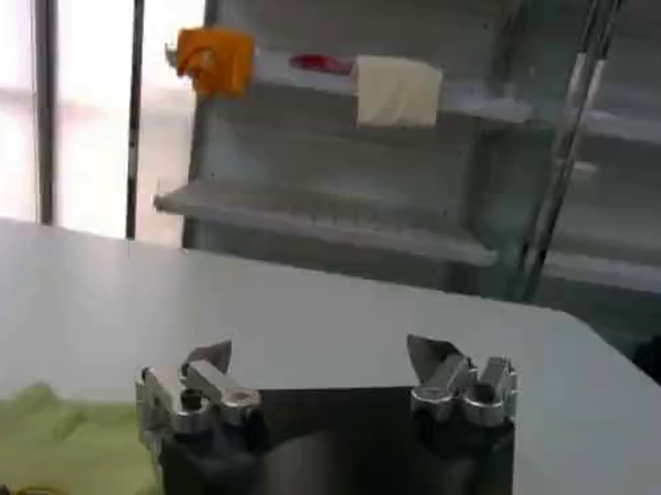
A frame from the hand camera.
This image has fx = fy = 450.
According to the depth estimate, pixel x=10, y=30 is 1.67 m from the camera.
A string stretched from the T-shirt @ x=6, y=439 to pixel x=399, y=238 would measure 1.00 m.
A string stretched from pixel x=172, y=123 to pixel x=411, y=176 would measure 0.92 m.
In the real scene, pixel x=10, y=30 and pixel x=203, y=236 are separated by 1.13 m, point to point.
